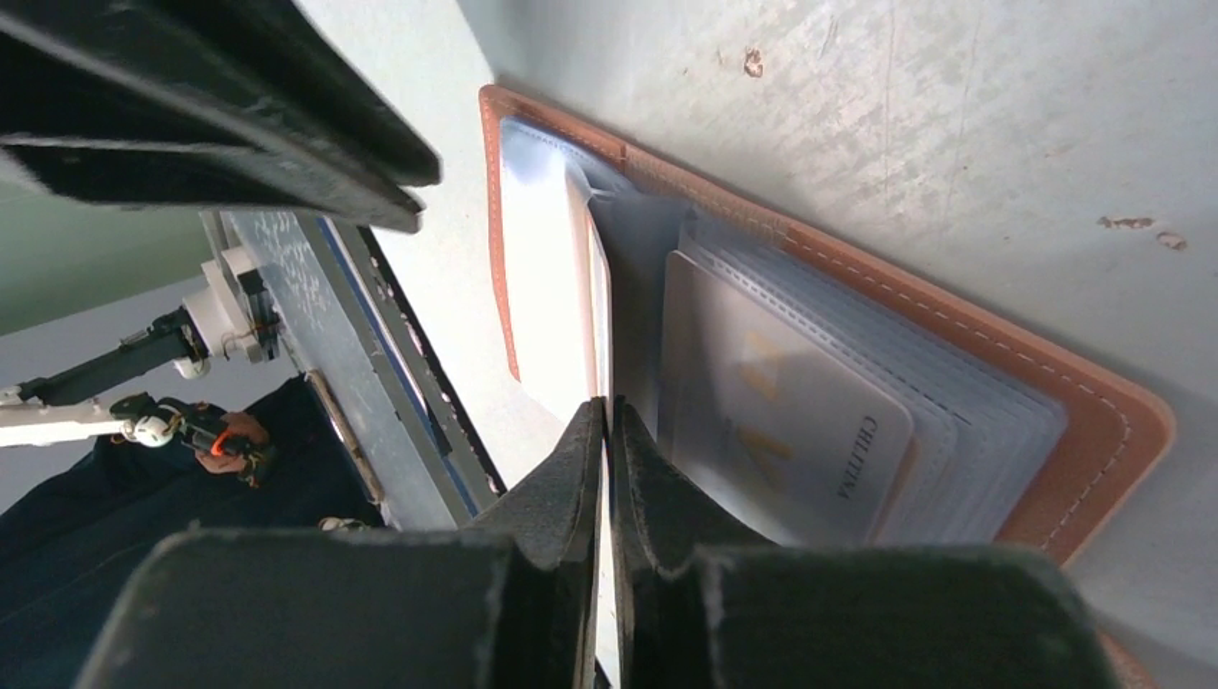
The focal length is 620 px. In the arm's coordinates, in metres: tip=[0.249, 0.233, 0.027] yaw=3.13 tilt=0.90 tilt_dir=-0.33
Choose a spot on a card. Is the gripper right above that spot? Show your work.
Card: pixel (598, 323)
Where the gripper would land: (663, 382)
Offset right in the image ≈ -0.006 m
Offset up in the image ≈ 0.022 m
Image right, in the arm's axes = (cos(yaw), sin(yaw)) = (cos(3.13), sin(3.13)) = (-1.000, 0.012)
Image up, in the arm's axes = (-sin(yaw), cos(yaw)) = (-0.012, -1.000)
Move = offset right × image right + offset up × image up = -0.006 × (-1.000, 0.012) + 0.022 × (-0.012, -1.000) = (0.006, -0.022) m
New position = tip + move = (0.249, 0.233) + (0.006, -0.022) = (0.255, 0.211) m
Length of the move = √(0.006² + (-0.022)²) = 0.023 m
Lined up (within 0.02 m)? 0.023 ≥ 0.02, so no
